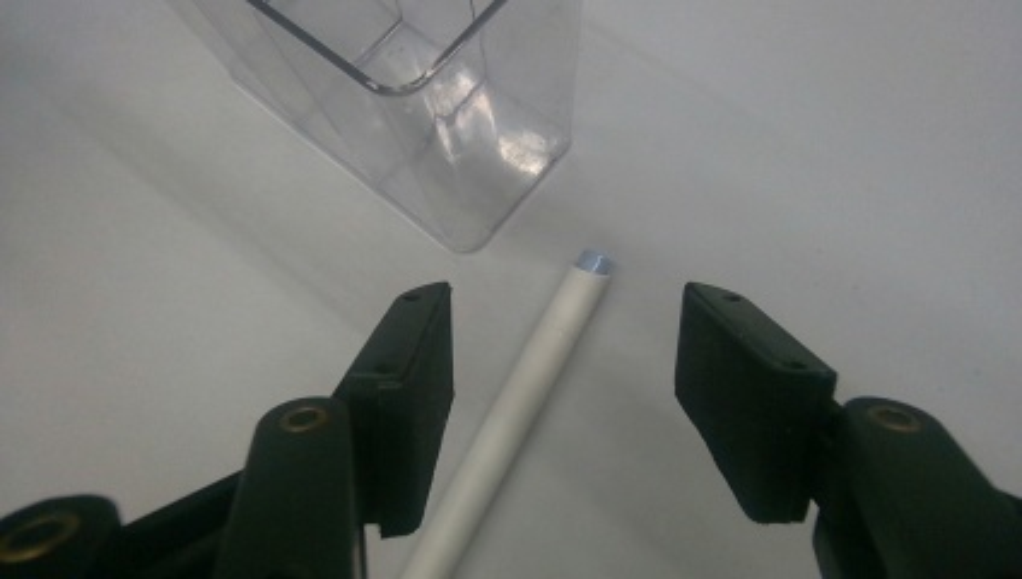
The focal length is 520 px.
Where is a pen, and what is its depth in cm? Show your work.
Position in the image: (531, 392)
Edge pixels: (491, 410), (529, 431)
Size in the image = sqrt((529 - 491)^2 + (431 - 410)^2) = 43 px
Real size ≈ 1.3 cm
Depth = focal length * real size / size in the image = 520 * 1.3 / 43 = 15.7 cm
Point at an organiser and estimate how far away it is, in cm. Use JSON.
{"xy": [410, 97], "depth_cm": 9.3}
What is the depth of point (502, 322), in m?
0.17
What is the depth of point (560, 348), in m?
0.16
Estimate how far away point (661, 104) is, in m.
0.19
